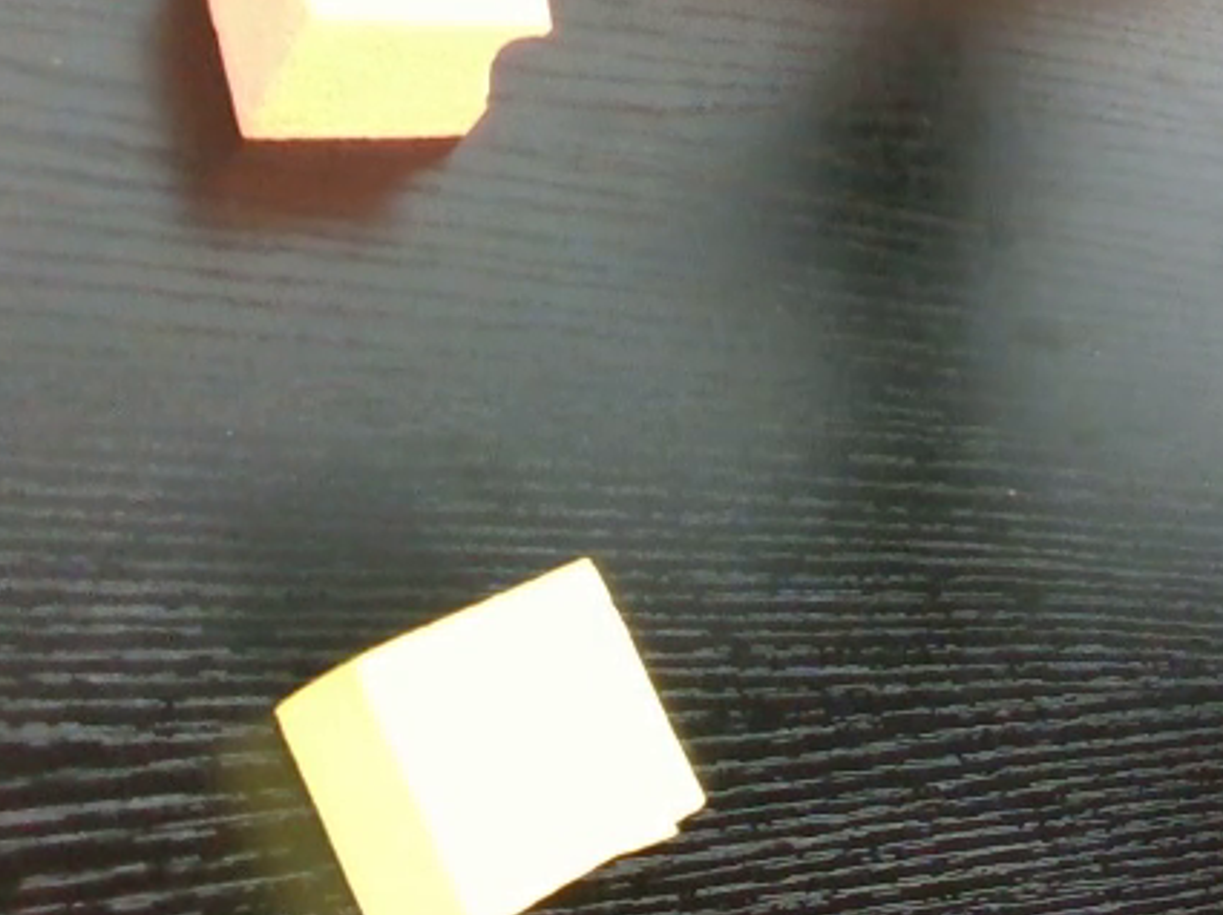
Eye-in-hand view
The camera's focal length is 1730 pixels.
<question>Point to a yellow cube.</question>
<answer>column 490, row 749</answer>
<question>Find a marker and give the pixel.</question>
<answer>not visible</answer>
